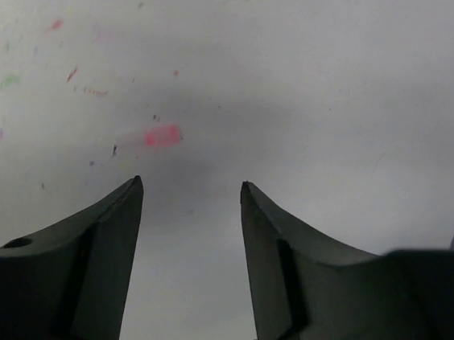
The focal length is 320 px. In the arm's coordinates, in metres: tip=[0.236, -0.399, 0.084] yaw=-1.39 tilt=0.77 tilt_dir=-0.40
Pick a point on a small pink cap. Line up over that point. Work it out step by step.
Small pink cap: pixel (162, 136)
Where the gripper would land: (146, 151)
Offset right in the picture ≈ 0.012 m
Offset up in the picture ≈ 0.009 m
Picture right, in the arm's axes = (cos(yaw), sin(yaw)) = (cos(-1.39), sin(-1.39)) = (0.180, -0.984)
Picture up, in the arm's axes = (-sin(yaw), cos(yaw)) = (0.984, 0.180)
Move = offset right * picture right + offset up * picture up = 0.012 * (0.180, -0.984) + 0.009 * (0.984, 0.180) = (0.011, -0.010) m
Goal = tip + move = (0.236, -0.399) + (0.011, -0.010) = (0.247, -0.409) m
Length of the move = sqrt(0.011^2 + (-0.010)^2) = 0.015 m
Lined up before the move (within 0.02 m)? 0.015 < 0.02, so yes
